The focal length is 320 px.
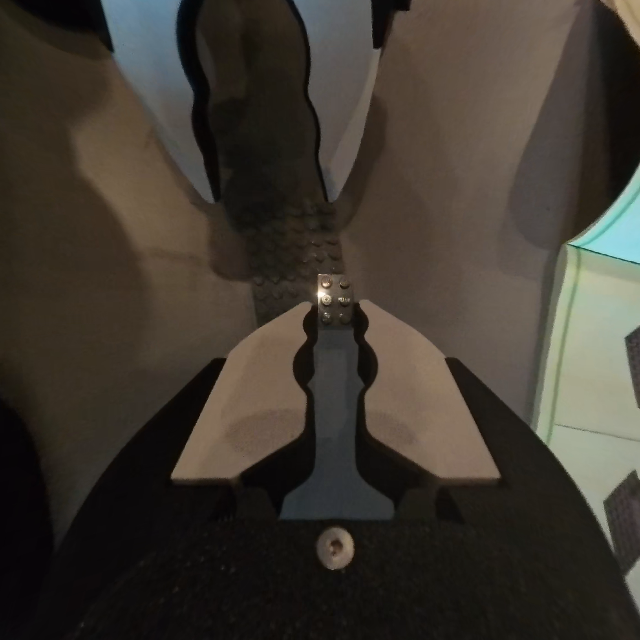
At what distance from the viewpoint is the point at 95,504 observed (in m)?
0.060

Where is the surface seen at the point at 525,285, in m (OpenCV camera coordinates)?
(0.117, -0.020, 0.175)

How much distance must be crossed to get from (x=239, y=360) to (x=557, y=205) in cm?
20.0

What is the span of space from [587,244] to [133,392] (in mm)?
249

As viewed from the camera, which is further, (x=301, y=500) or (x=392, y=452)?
(x=301, y=500)

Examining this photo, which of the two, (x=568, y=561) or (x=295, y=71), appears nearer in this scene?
(x=568, y=561)

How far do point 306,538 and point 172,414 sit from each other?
0.045 meters

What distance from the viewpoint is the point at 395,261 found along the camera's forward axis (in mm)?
170

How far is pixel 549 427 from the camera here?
0.165 metres

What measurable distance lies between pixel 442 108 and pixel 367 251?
95 mm

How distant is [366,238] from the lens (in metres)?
0.170

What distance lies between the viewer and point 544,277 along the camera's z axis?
0.577 ft

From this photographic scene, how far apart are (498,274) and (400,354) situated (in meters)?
0.115

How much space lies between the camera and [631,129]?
0.614 ft

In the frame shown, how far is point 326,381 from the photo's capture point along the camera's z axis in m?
0.163

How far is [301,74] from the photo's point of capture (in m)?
0.175

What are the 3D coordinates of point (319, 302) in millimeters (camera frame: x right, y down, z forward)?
(0, -7, 141)

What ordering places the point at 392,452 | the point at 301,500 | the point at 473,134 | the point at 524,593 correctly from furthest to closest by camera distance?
the point at 473,134 > the point at 301,500 > the point at 392,452 > the point at 524,593

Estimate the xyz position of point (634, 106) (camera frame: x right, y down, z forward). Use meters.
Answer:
(0.195, -0.132, 0.189)

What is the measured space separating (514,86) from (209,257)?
7.98 inches

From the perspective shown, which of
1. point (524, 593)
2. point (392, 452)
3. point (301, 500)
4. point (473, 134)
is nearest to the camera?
point (524, 593)

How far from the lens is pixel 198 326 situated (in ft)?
0.527

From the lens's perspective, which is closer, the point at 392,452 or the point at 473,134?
the point at 392,452
